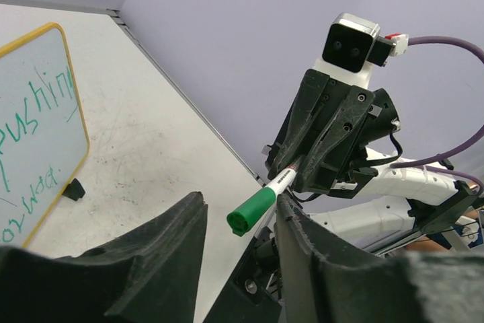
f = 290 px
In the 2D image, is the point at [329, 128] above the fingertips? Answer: yes
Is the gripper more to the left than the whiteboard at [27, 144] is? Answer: no
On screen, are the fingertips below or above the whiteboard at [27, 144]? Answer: below
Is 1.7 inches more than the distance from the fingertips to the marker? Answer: yes
